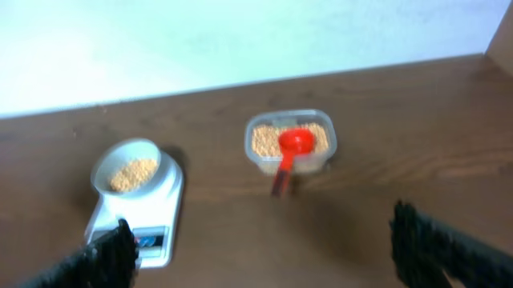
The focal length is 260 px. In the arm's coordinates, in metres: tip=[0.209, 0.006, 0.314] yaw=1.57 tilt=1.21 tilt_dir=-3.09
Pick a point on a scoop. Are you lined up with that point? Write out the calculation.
Scoop: at (296, 139)
Where the gripper would land if lowered vertically: below the image
Gap right in the image: about 0.044 m
Gap up in the image: about 0.290 m
Image right, in the arm's axes = (cos(yaw), sin(yaw)) = (cos(1.57), sin(1.57)) = (0.001, 1.000)
Image up, in the arm's axes = (-sin(yaw), cos(yaw)) = (-1.000, 0.001)
Move = gap right * image right + gap up * image up = 0.044 * (0.001, 1.000) + 0.290 * (-1.000, 0.001) = (-0.290, 0.044) m
New position = tip + move = (0.209, 0.006) + (-0.290, 0.044) = (-0.081, 0.050) m
Length of the move = sqrt((-0.290)^2 + 0.044^2) = 0.293 m
Lined up (within 0.02 m)? 0.293 >= 0.02, so no
